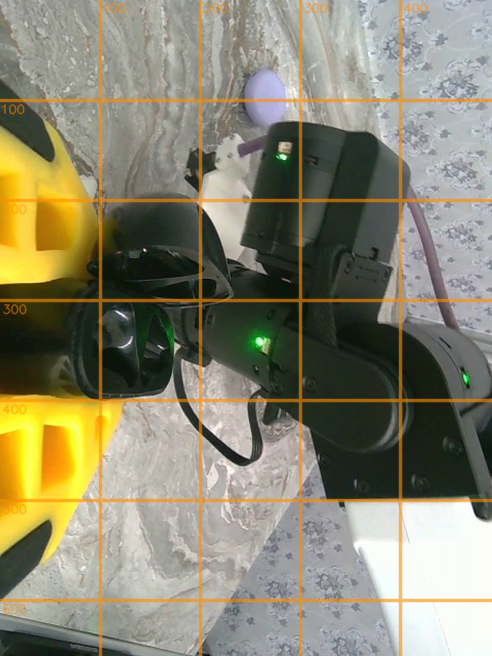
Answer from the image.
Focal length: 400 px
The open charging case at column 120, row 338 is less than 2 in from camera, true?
No.
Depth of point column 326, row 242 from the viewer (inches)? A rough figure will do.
About 7 in.
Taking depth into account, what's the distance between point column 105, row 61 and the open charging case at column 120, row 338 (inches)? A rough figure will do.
About 12 in.
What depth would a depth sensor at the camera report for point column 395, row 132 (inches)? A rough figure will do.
About 23 in.
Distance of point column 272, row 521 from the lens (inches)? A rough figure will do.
About 26 in.
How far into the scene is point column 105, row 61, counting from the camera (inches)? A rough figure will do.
About 11 in.
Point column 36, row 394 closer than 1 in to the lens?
No.
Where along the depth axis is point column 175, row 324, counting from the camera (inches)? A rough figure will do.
About 9 in.
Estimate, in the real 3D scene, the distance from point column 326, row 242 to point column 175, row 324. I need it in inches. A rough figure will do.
About 4 in.
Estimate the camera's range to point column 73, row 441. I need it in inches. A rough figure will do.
About 3 in.
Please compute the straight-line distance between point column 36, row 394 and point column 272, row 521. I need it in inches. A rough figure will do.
About 26 in.
